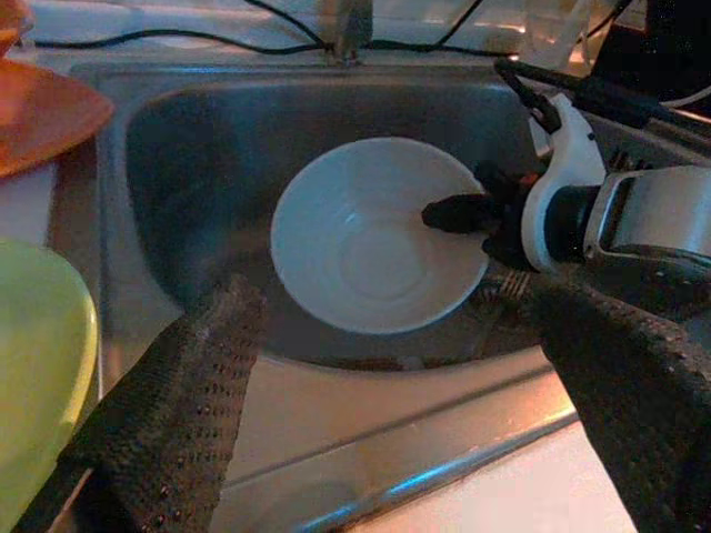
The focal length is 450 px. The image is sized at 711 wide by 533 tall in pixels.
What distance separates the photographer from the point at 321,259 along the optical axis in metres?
0.340

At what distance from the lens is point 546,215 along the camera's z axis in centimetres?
25.2

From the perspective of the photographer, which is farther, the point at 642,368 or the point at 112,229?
the point at 112,229

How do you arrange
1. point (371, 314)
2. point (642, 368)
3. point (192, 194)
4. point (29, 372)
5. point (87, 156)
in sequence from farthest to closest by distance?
1. point (192, 194)
2. point (371, 314)
3. point (87, 156)
4. point (29, 372)
5. point (642, 368)

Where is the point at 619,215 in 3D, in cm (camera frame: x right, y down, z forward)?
(13.6, -2.9, 22.5)

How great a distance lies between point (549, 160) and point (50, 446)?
0.898ft

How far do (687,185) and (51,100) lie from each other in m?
0.366

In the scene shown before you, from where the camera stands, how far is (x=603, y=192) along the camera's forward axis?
23.1 centimetres

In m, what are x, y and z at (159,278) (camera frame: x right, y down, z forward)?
(-0.084, 0.002, 0.192)

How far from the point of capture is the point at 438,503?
13.2cm

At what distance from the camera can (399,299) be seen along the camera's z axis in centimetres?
32.7

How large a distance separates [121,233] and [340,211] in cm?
18.2

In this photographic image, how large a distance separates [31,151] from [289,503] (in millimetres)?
232

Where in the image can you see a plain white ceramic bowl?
(372, 238)

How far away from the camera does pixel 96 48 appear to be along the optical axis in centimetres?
40.1

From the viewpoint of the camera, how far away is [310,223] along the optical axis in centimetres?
34.6

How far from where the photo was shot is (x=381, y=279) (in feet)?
1.109

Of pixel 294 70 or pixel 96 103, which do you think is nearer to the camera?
pixel 96 103
